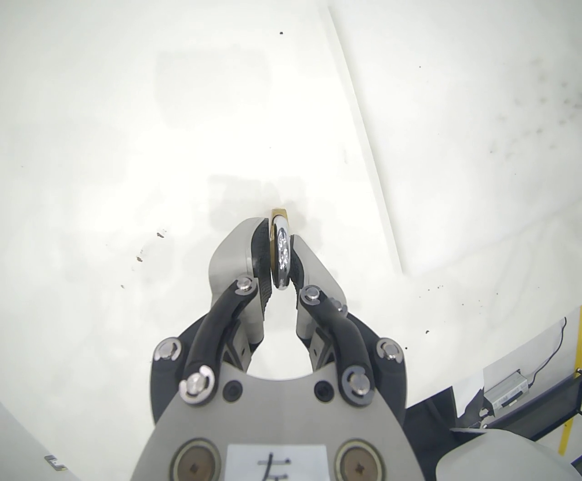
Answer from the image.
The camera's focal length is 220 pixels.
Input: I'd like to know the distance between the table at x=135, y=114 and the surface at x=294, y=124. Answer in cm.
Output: 10.1
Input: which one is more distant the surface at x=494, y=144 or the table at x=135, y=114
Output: surface at x=494, y=144
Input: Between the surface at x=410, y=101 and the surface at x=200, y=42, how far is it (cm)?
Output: 14.3
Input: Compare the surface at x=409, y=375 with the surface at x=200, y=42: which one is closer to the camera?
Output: surface at x=200, y=42
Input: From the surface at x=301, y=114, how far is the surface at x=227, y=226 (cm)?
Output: 9.0
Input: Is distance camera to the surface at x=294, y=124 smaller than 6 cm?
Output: no
